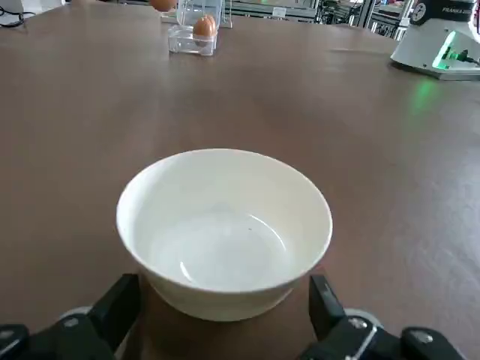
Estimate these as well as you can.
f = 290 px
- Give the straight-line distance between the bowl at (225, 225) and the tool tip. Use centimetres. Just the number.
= 5
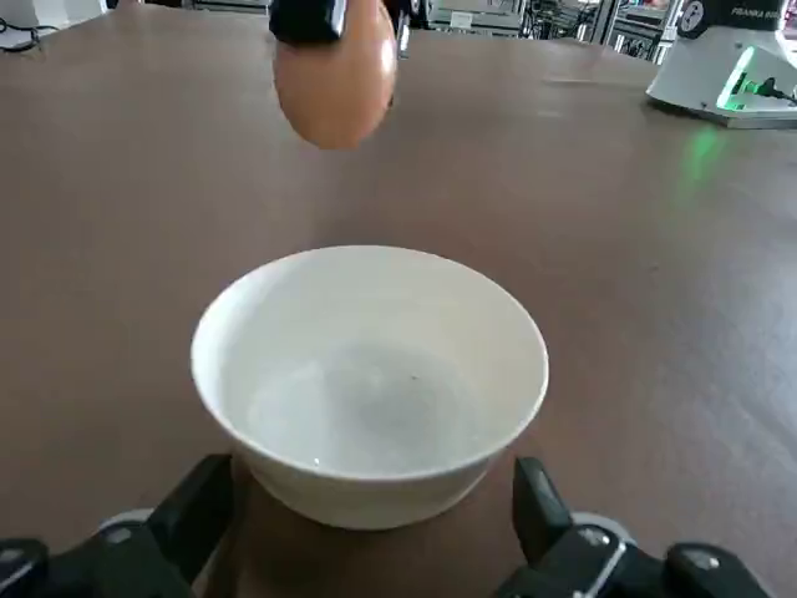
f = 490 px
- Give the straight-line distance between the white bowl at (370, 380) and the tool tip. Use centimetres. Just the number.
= 4
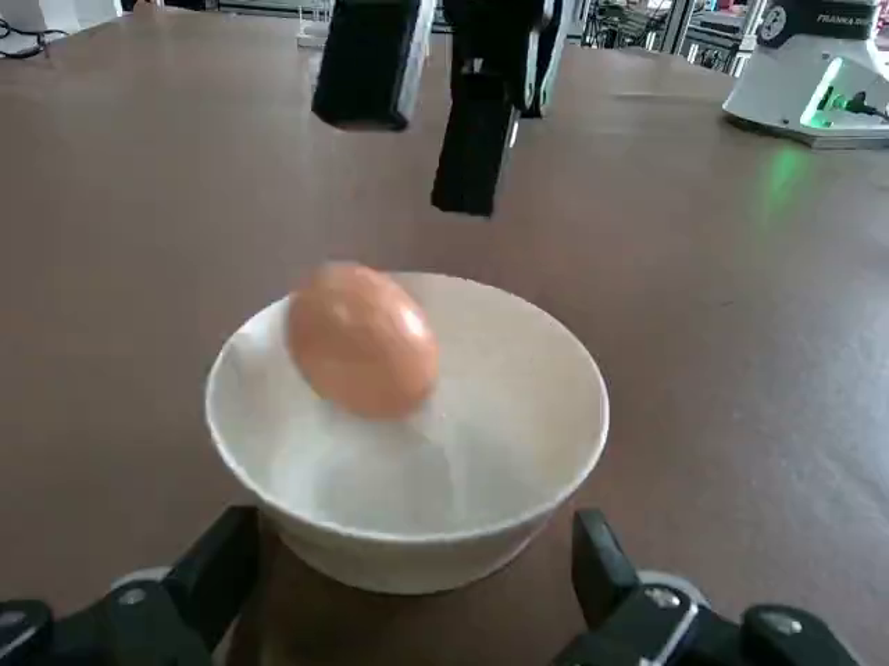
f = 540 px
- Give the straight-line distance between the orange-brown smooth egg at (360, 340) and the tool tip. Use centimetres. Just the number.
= 6
